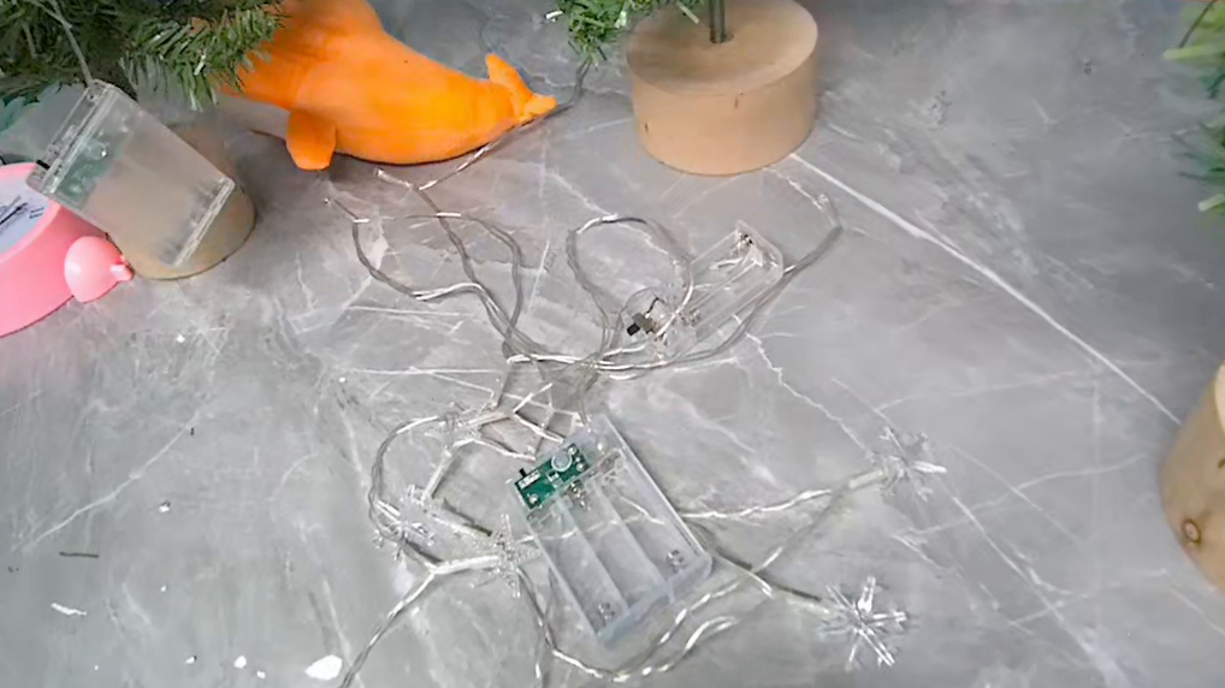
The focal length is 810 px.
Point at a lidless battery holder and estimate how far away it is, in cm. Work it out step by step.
Position in the image: (628, 559)
Endpoints: (548, 449), (661, 609)
Apparent size = √((661 − 548)² + (609 − 449)²) = 196 px
Actual size ≈ 8.0 cm
Depth = focal length × actual size ÷ apparent size = 810 × 8.0 ÷ 196 = 33.1 cm
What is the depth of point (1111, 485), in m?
0.310
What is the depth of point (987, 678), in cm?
27.3
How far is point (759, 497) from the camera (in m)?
0.329
